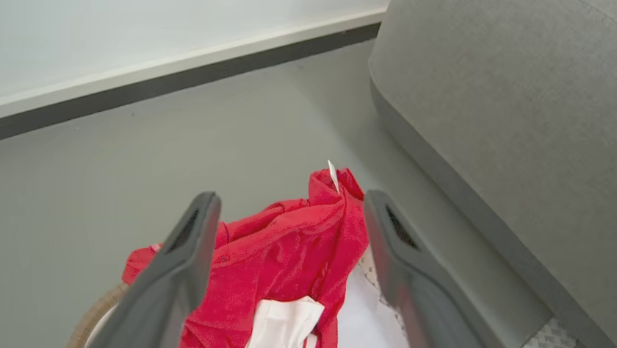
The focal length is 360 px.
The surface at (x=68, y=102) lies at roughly 0.54 meters from the camera.
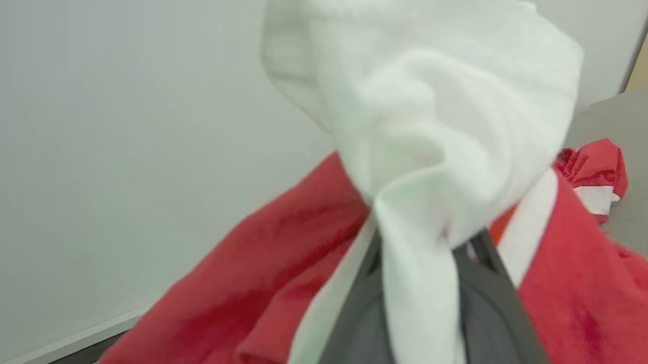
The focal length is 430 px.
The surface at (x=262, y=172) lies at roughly 0.77 meters from the camera.
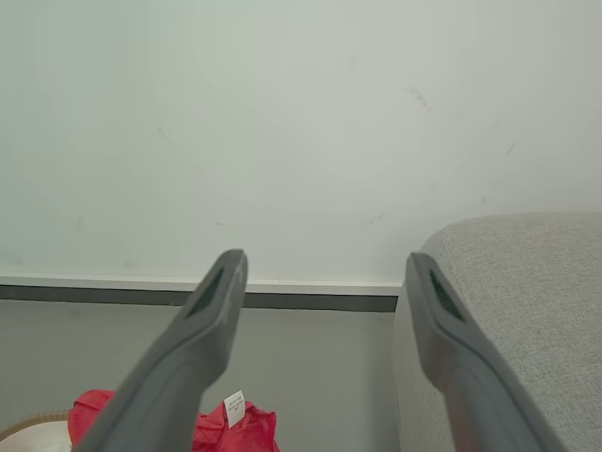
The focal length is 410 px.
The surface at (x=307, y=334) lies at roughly 0.79 meters from the camera.
